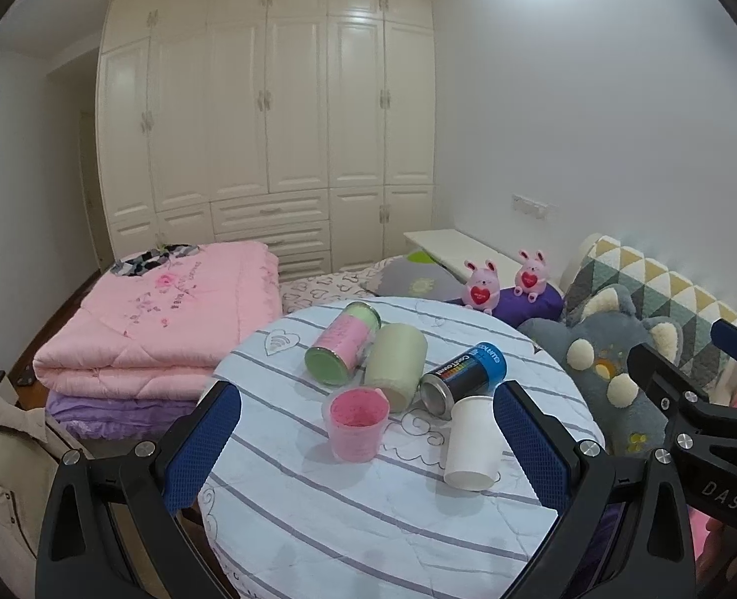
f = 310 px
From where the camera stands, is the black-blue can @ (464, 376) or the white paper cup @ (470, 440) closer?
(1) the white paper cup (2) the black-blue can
1
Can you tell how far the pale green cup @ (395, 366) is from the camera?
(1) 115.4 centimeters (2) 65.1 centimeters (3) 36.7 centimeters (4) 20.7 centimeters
3
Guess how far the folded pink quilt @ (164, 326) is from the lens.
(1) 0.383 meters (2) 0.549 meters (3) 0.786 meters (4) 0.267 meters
3
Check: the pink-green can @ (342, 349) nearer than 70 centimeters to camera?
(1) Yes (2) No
1
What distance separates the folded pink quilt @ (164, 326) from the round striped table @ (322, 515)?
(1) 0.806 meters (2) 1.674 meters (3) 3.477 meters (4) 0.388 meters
1
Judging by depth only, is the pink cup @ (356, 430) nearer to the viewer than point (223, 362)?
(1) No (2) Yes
2
